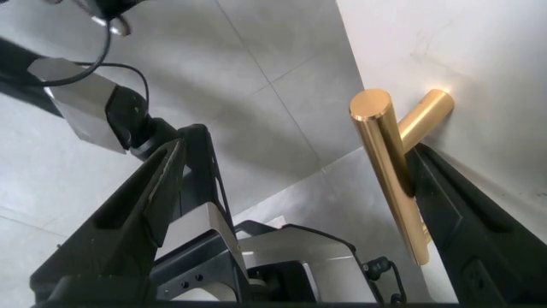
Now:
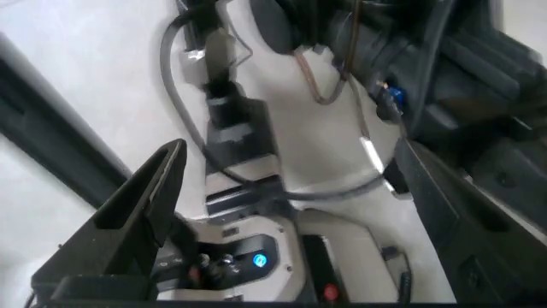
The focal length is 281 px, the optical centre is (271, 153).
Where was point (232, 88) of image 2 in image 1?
[155, 129]
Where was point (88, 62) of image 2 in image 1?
[14, 124]
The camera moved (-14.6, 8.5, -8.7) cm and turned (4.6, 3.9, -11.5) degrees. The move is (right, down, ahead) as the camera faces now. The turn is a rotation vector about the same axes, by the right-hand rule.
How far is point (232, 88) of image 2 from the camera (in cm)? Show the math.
Match in image 1: (155, 129)
Lens distortion: small
With the camera's turn undone = (155, 129) rotated by (-4.6, -3.9, 11.5) degrees = (138, 126)
Disparity in x = 138 - 232 = -94 px
Pixels from centre = 138 - 271 = -133 px
Depth = (focal length * move right - pixels from centre * move ahead) / disparity = (281 * (-14.6) - (-133) * (-8.7)) / (-94) = (-4102.6 - 1157.1) / (-94) = -5259.7 / (-94) = 56.0 cm
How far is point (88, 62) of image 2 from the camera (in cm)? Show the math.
Match in image 1: (14, 124)
Lens distortion: small
With the camera's turn undone = (14, 124) rotated by (-4.6, -3.9, 11.5) degrees = (-10, 90)
Disparity in x = -10 - 88 = -98 px
Pixels from centre = -10 - 271 = -281 px
Depth = (focal length * move right - pixels from centre * move ahead) / disparity = (281 * (-14.6) - (-281) * (-8.7)) / (-98) = (-4102.6 - 2444.7) / (-98) = -6547.3 / (-98) = 66.8 cm
